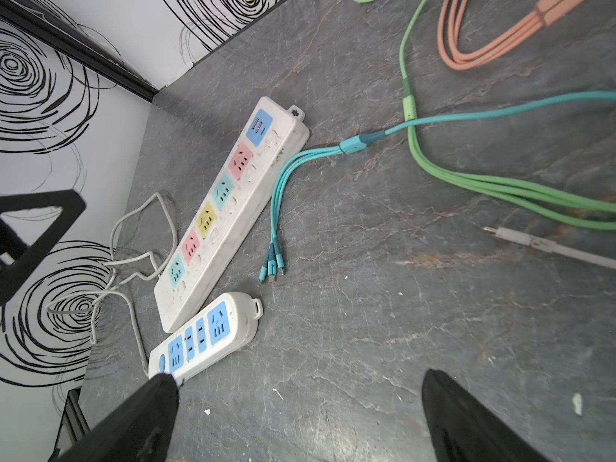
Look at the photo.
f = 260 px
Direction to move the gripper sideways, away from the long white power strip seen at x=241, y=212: right.
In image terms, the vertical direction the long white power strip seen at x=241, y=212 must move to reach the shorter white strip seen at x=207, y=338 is down.
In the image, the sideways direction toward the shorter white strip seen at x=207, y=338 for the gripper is left.
